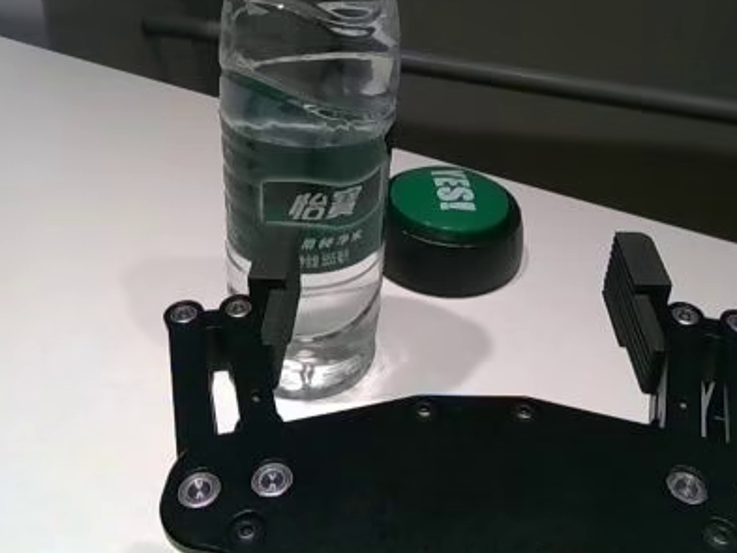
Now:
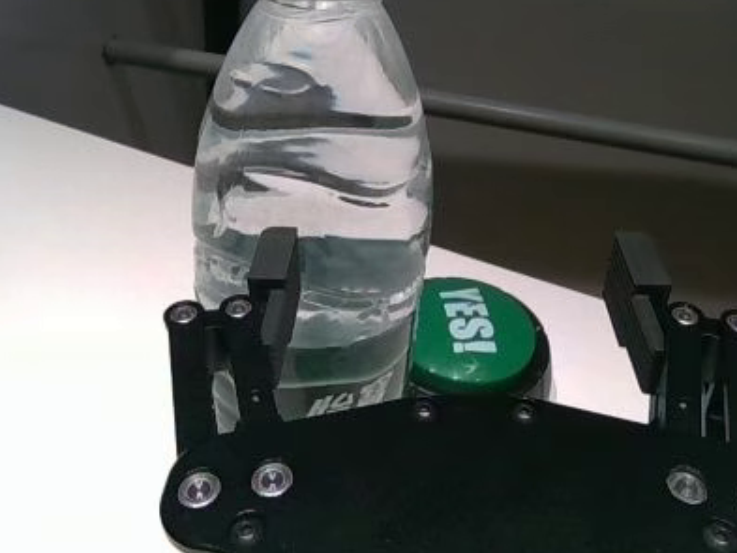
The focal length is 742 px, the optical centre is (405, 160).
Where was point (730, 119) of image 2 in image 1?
[715, 80]
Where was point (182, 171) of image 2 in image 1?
[215, 103]
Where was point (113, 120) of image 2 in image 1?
hidden
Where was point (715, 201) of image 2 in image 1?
[705, 160]
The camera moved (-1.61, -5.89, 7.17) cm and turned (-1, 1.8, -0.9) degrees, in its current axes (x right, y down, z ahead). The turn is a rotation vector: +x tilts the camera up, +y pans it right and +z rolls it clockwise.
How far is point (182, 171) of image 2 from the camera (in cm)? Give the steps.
In image 1: (215, 103)
Lens distortion: small
With the camera's turn undone = (215, 103) rotated by (1, -1.8, 0.9) degrees = (191, 86)
Parallax in y = 86 − 171 = -85 px
Pixels from centre = 86 − 160 = -74 px
Depth = (focal length × move down − pixels from centre × move ahead) ÷ parallax = (742 × (-5.89) − (-74) × 7.17) ÷ (-85) = (-4370.38 − (-530.58)) ÷ (-85) = -3839.8 ÷ (-85) = 45.2 cm
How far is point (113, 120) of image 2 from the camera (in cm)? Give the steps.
In image 1: hidden, so can't triangulate
Depth ≈ 71.0 cm
